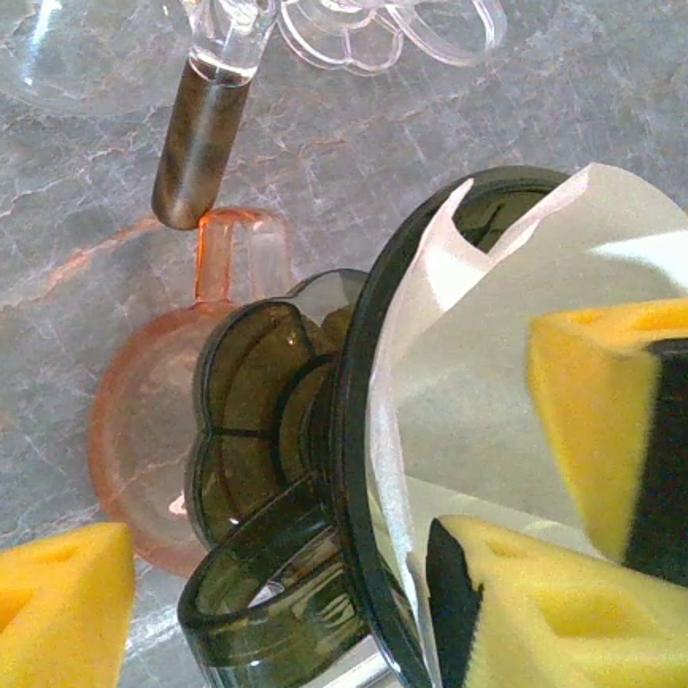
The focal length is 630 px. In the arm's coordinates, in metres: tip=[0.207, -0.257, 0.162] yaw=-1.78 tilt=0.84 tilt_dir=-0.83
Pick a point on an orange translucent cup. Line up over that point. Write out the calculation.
Orange translucent cup: at (145, 431)
Spot straight below the gripper: (212, 533)
Error right in the picture ≈ 0.031 m (as if seen from straight overhead; perspective puts the point's pixel left of the landing spot)
Error up in the picture ≈ 0.021 m
Picture right, in the arm's axes = (cos(yaw), sin(yaw)) = (cos(-1.78), sin(-1.78)) = (-0.208, -0.978)
Picture up, in the arm's axes = (-sin(yaw), cos(yaw)) = (0.978, -0.208)
Move = error right · picture right + error up · picture up = 0.031 · (-0.208, -0.978) + 0.021 · (0.978, -0.208) = (0.014, -0.035) m
New position = tip + move = (0.207, -0.257) + (0.014, -0.035) = (0.221, -0.292) m
Distance to move = √(0.014² + (-0.035)²) = 0.038 m
Lined up before the move (within 0.02 m)? 0.038 ≥ 0.02, so no
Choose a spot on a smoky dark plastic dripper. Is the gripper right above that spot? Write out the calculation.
Smoky dark plastic dripper: at (266, 415)
Spot straight below the gripper: (212, 533)
Error right in the picture ≈ 0.033 m
Error up in the picture ≈ 0.023 m
Picture right, in the arm's axes = (cos(yaw), sin(yaw)) = (cos(-1.78), sin(-1.78)) = (-0.208, -0.978)
Picture up, in the arm's axes = (-sin(yaw), cos(yaw)) = (0.978, -0.208)
Move = error right · picture right + error up · picture up = 0.033 · (-0.208, -0.978) + 0.023 · (0.978, -0.208) = (0.016, -0.037) m
New position = tip + move = (0.207, -0.257) + (0.016, -0.037) = (0.223, -0.294) m
Distance to move = √(0.016² + (-0.037)²) = 0.040 m
Lined up (within 0.02 m)? 0.040 ≥ 0.02, so no
